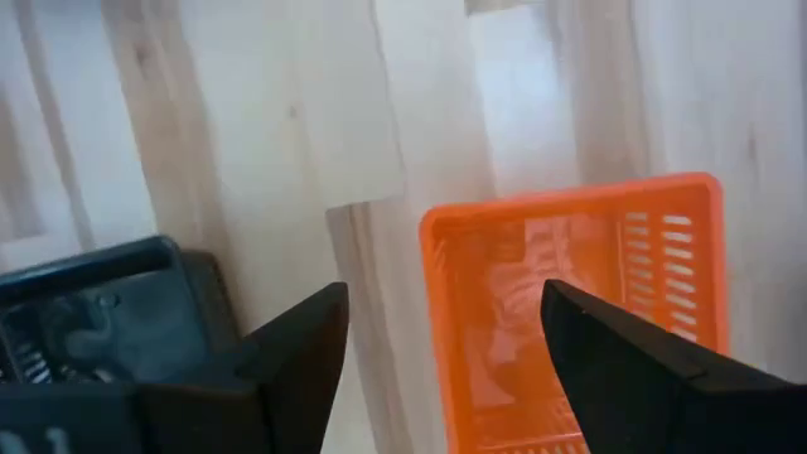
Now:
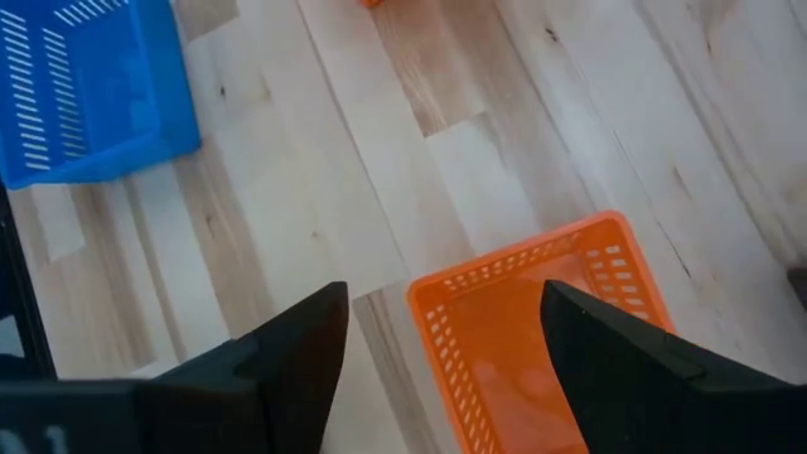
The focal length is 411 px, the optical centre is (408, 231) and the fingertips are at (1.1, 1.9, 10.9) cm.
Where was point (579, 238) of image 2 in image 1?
[633, 197]
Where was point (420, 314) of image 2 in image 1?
[431, 252]
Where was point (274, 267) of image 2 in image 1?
[229, 147]
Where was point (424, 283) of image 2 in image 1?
[442, 214]
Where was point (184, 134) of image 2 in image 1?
out of view
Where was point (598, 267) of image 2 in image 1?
[638, 233]
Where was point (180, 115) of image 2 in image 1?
out of view
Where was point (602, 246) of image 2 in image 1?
[661, 212]
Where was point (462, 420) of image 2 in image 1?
[454, 388]
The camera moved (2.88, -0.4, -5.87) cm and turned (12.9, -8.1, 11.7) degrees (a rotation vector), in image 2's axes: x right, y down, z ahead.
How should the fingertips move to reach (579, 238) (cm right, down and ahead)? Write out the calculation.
In image 1: (633, 197)
Lens distortion: small
Corrected for the turn = (633, 197) rotated by (-12.9, 8.1, -11.7) degrees = (710, 235)
Shift in x = 710 - 579 = 131 px
Pixels from centre = 710 - 408 = 302 px
Depth = (focal length · move right - pixels from centre · move ahead) / shift = (411 · 2.88 - 302 · (-5.87)) / 131 = (1183.68 - (-1772.74)) / 131 = 2956.42 / 131 = 22.6 cm
Right of the camera = (x - centre x) · depth / focal length = (579 - 408) · 22.6 / 411 = 9.4 cm
Down from the camera = (y - centre y) · depth / focal length = (238 - 231) · 22.6 / 411 = 0.4 cm
From the fingertips = (right, down, depth) - fingertips = (9.4, 0.4, 22.6) - (1.1, 1.9, 10.9) = (8.3, -1.5, 11.7) cm
Between the fingers? no
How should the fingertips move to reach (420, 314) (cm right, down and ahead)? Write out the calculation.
In image 1: (431, 252)
Lens distortion: small
Corrected for the turn = (431, 252) rotated by (-12.9, 8.1, -11.7) degrees = (506, 337)
Shift in x = 506 - 420 = 86 px
Pixels from centre = 506 - 408 = 98 px
Depth = (focal length · move right - pixels from centre · move ahead) / shift = (411 · 2.88 - 98 · (-5.87)) / 86 = (1183.68 - (-575.26)) / 86 = 1758.94 / 86 = 20.5 cm
Right of the camera = (x - centre x) · depth / focal length = (420 - 408) · 20.5 / 411 = 0.6 cm
Down from the camera = (y - centre y) · depth / focal length = (314 - 231) · 20.5 / 411 = 4.1 cm
From the fingertips = (right, down, depth) - fingertips = (0.6, 4.1, 20.5) - (1.1, 1.9, 10.9) = (-0.5, 2.2, 9.6) cm
Between the fingers? no
